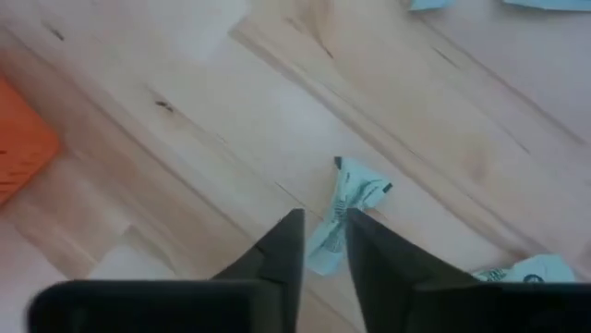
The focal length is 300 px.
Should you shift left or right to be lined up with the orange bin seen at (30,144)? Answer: left
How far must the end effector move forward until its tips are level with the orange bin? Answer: 3.5 cm
